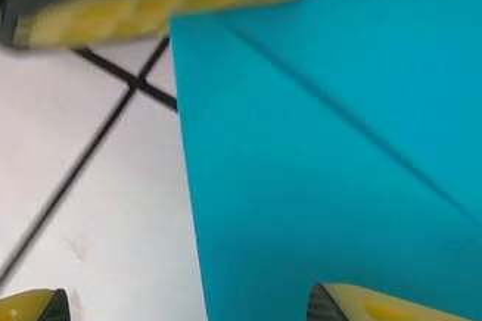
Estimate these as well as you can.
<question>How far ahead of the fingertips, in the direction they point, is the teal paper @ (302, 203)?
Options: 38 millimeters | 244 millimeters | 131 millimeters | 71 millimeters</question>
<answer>38 millimeters</answer>
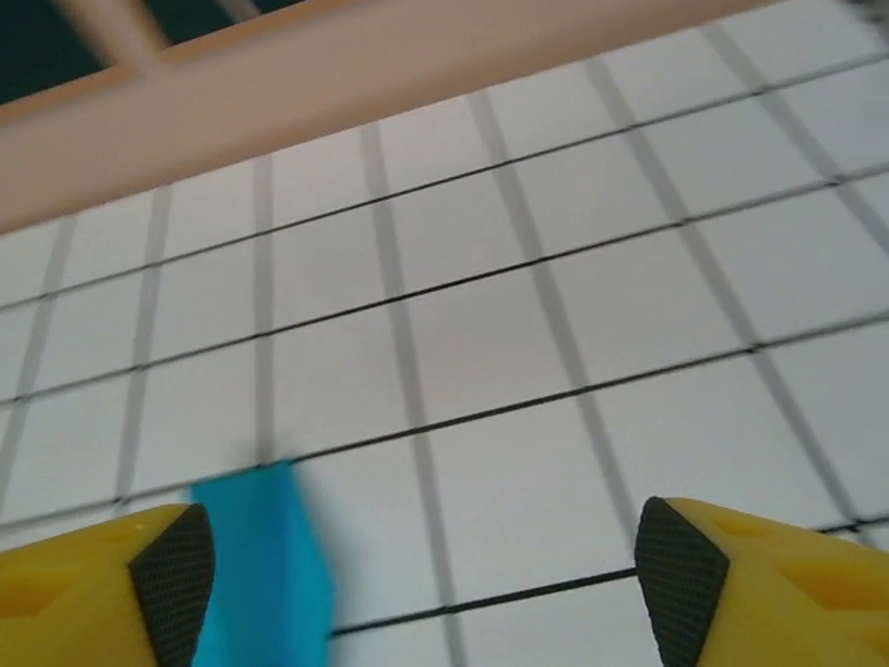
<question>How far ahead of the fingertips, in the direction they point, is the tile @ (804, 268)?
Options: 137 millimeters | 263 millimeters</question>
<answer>263 millimeters</answer>
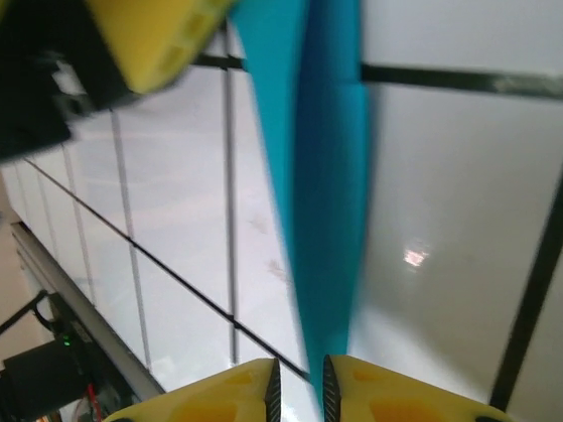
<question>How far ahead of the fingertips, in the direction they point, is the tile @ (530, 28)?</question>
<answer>7 millimeters</answer>
